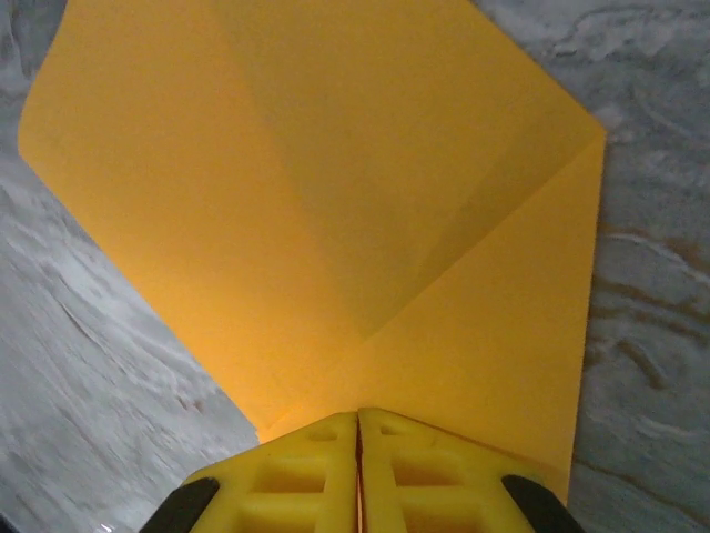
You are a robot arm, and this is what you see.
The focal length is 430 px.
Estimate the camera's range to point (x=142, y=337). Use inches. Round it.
5 in

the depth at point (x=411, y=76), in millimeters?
66 mm

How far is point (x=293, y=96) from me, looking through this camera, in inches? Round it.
3 in

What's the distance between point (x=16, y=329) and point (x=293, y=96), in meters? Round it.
0.19 m

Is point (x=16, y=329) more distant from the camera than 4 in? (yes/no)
Yes

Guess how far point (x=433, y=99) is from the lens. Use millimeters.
65 mm

